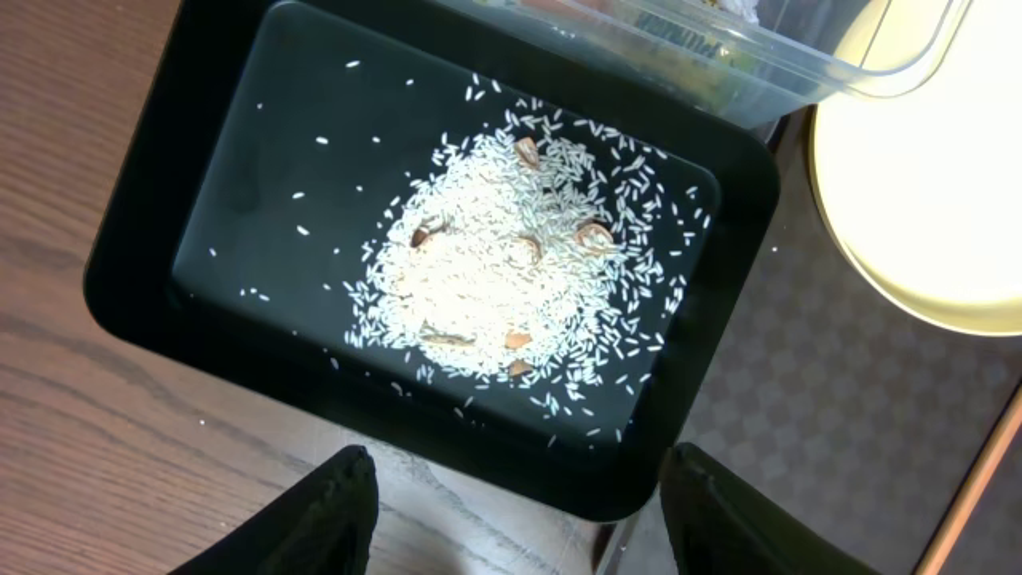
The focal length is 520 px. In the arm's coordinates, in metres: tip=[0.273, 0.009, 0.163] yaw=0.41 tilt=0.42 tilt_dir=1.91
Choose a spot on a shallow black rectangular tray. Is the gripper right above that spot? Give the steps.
Shallow black rectangular tray: at (200, 329)
Where the gripper would land: (502, 343)
Offset right in the picture: about -0.152 m
Offset up in the picture: about 0.006 m
Picture right, in the arm's axes = (cos(yaw), sin(yaw)) = (cos(0.41), sin(0.41)) = (0.917, 0.399)
Picture up, in the arm's axes = (-sin(yaw), cos(yaw)) = (-0.399, 0.917)
Move = offset right * picture right + offset up * picture up = -0.152 * (0.917, 0.399) + 0.006 * (-0.399, 0.917) = (-0.142, -0.055) m
Goal = tip + move = (0.273, 0.009) + (-0.142, -0.055) = (0.131, -0.046) m
Distance to move = sqrt((-0.142)^2 + (-0.055)^2) = 0.152 m
Lined up (within 0.02 m)? 0.152 >= 0.02, so no
